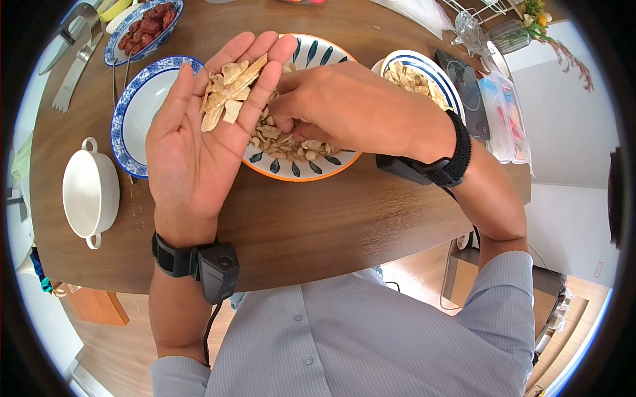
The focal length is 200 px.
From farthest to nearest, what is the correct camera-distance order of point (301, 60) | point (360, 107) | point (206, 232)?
point (301, 60) → point (206, 232) → point (360, 107)

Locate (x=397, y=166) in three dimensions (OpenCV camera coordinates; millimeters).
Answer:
(81, -31, 188)

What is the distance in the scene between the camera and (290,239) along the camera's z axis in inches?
9.87

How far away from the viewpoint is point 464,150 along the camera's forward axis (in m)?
0.128

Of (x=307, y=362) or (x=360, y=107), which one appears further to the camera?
(x=307, y=362)

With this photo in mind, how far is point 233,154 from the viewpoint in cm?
15.0

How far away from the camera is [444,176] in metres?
0.145

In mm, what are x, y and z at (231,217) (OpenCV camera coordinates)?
(-104, 24, 235)

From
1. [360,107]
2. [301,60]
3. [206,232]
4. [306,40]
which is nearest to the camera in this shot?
[360,107]

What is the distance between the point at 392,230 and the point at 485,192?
164 mm

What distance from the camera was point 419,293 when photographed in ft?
4.481

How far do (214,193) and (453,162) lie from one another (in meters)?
0.191

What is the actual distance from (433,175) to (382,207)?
139 mm

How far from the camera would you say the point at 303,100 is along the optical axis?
141 millimetres

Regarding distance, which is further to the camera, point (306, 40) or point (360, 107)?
point (306, 40)

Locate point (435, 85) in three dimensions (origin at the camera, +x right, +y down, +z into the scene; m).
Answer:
(0.200, -0.189, 0.258)

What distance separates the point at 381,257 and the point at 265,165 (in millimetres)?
218

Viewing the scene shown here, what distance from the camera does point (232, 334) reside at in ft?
0.680

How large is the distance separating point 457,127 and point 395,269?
4.533 ft

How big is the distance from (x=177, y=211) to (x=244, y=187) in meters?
0.111

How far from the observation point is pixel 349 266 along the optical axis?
0.911ft

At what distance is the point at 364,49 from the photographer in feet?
0.834
